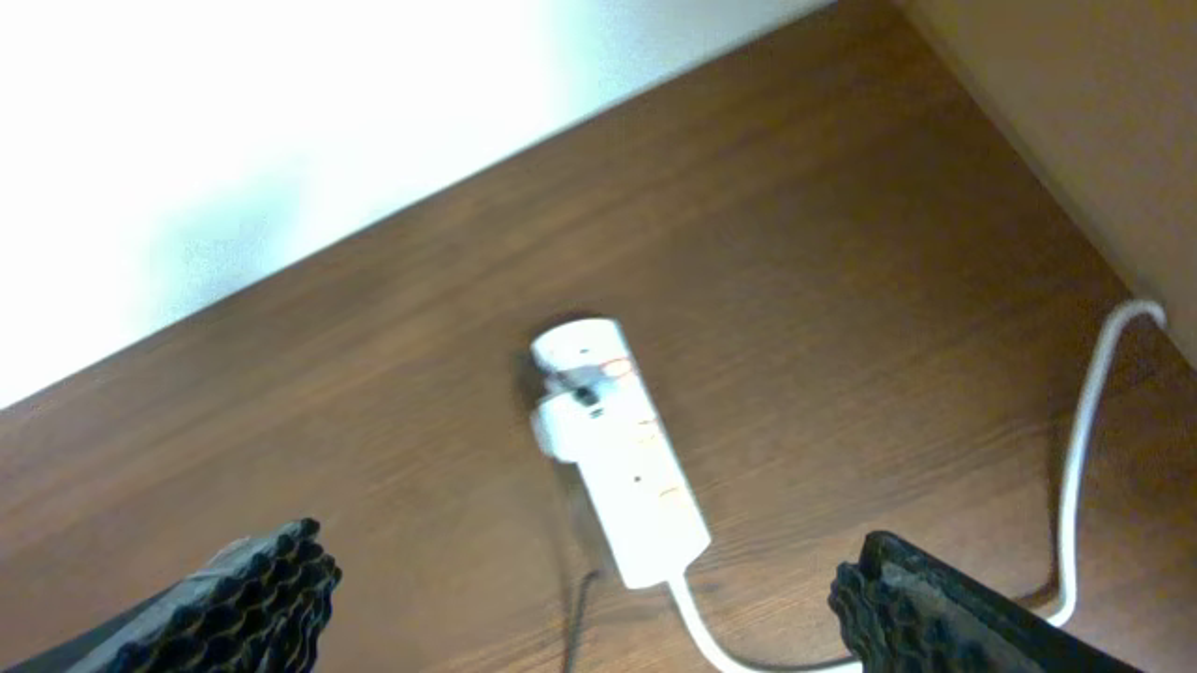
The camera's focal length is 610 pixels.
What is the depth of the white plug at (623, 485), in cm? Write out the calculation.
Physical size ≈ 21.0 cm
Endpoints: (554, 328), (666, 581)
Apparent size = √((666 − 554)² + (581 − 328)²) = 277 px
Distance from the camera = focal length × physical size ÷ apparent size = 610 × 21.0 ÷ 277 = 46.2 cm
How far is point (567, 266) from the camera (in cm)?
54.1
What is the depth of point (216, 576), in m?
0.07
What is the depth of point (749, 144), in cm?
54.4
